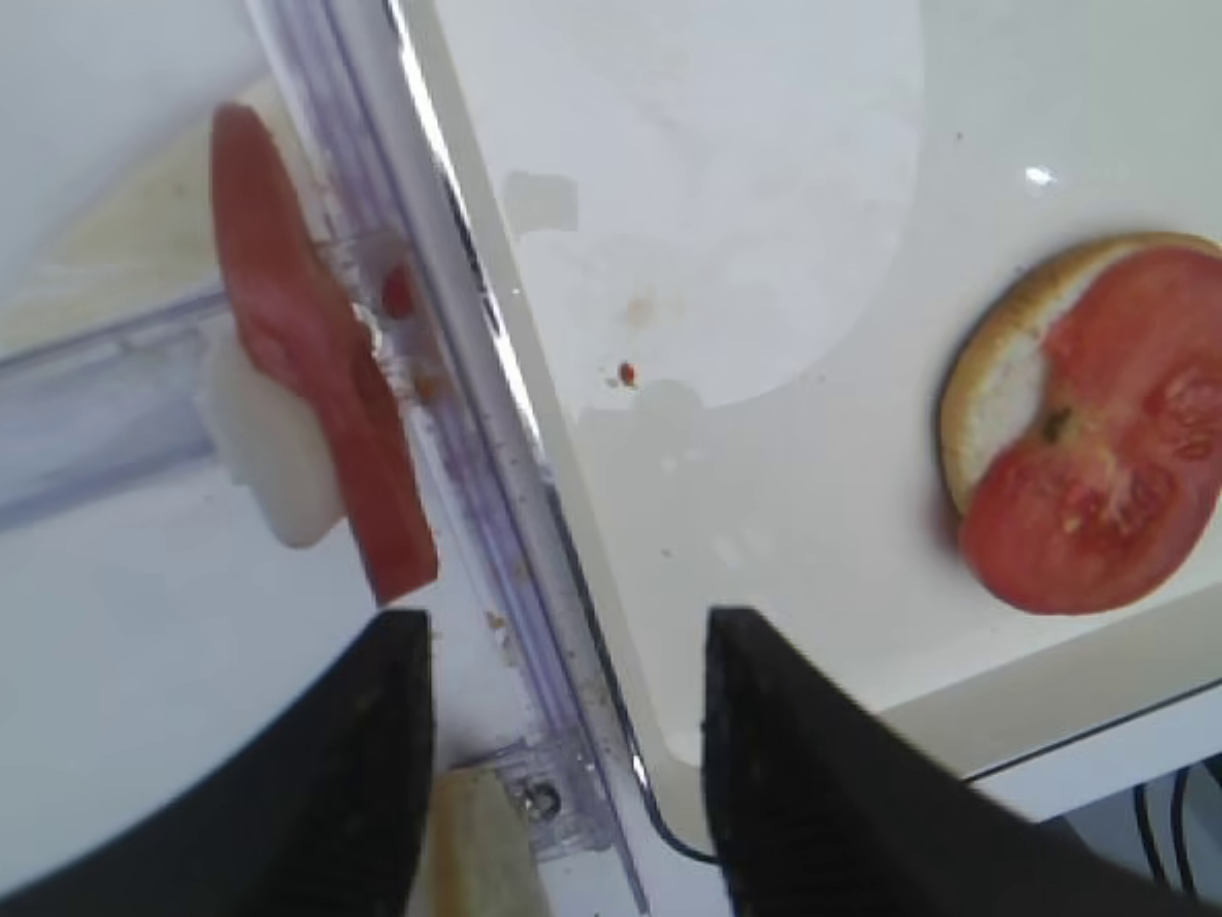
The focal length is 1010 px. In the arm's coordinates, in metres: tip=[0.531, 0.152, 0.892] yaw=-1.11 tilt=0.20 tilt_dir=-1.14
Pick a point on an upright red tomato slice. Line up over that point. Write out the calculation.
Upright red tomato slice: pixel (374, 459)
Spot straight below the gripper: (464, 388)
Gap right in the picture ≈ -0.021 m
Gap up in the picture ≈ 0.008 m, ignoring height (the point only appears below the landing spot because of the viewpoint)
Picture right, in the arm's axes = (cos(yaw), sin(yaw)) = (cos(-1.11), sin(-1.11)) = (0.445, -0.896)
Picture up, in the arm's axes = (-sin(yaw), cos(yaw)) = (0.896, 0.445)
Move = gap right × picture right + gap up × picture up = -0.021 × (0.445, -0.896) + 0.008 × (0.896, 0.445) = (-0.002, 0.022) m
Target = tip + move = (0.531, 0.152) + (-0.002, 0.022) = (0.529, 0.174) m
Length of the move = √((-0.002)² + 0.022²) = 0.022 m
Lined up already (within 0.02 m)? 0.022 ≥ 0.02, so no
